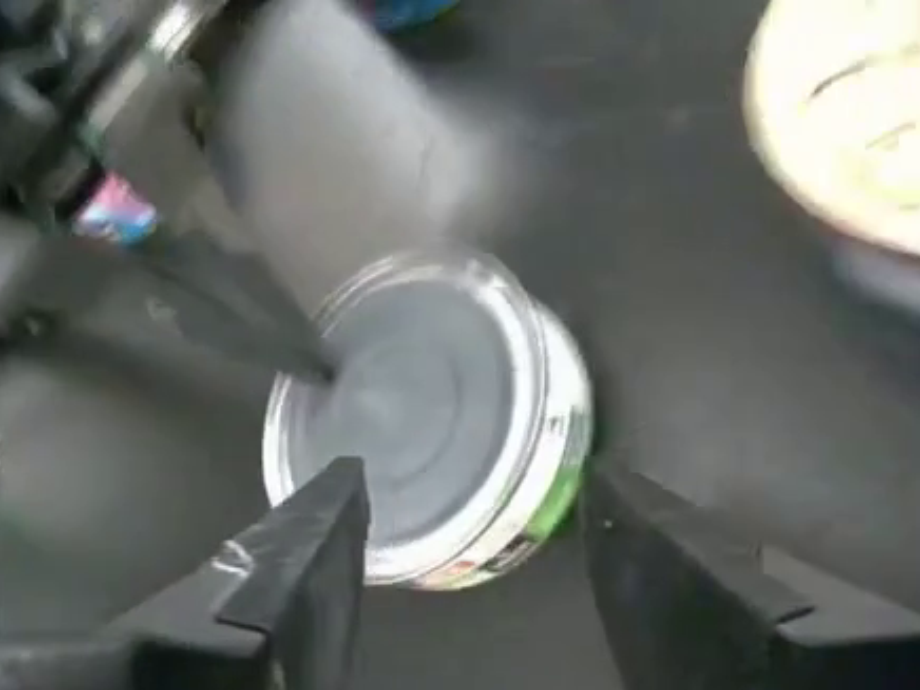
Approach-axis distance from fingertips to the can at (507, 492), please. Answer in a sentence. That'd be 37 mm.
Sighting down the gripper, is the can at (507, 492) within 50 mm of that line? Write 1 for yes and 0 for no. 1
